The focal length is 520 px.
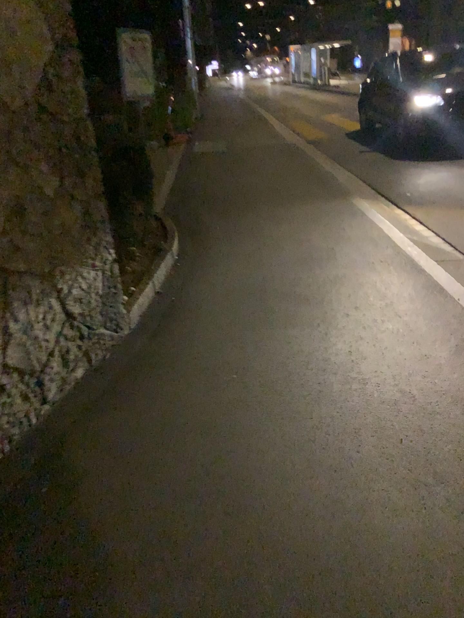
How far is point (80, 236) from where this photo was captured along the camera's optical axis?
102 inches

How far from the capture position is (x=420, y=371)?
260 cm

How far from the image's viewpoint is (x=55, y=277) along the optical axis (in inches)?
95.4

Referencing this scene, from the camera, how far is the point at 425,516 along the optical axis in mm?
1750

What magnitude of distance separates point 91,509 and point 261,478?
0.62 m

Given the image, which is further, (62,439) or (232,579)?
(62,439)

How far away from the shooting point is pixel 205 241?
4.78 m

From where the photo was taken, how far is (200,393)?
2.49m

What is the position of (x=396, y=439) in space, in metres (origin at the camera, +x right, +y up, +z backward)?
(0.68, -0.57, -2.12)

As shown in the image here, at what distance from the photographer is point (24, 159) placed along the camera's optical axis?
85.4 inches

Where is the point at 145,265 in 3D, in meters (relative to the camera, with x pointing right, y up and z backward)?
(-0.67, 0.29, -4.03)

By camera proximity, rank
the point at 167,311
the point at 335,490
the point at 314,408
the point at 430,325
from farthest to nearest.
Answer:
1. the point at 167,311
2. the point at 430,325
3. the point at 314,408
4. the point at 335,490

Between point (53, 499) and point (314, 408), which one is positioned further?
point (314, 408)

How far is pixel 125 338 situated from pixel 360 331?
1.39m

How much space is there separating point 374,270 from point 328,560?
2.72 meters

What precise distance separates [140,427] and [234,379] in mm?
559

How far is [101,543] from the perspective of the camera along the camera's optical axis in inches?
67.2

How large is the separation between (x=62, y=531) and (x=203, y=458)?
1.88 ft

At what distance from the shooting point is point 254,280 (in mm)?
3869

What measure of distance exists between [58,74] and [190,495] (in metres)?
1.91

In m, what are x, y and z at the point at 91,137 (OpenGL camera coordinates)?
(-0.73, 0.87, -2.71)

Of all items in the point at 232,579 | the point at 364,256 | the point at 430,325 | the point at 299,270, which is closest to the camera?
the point at 232,579

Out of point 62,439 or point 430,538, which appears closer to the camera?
point 430,538
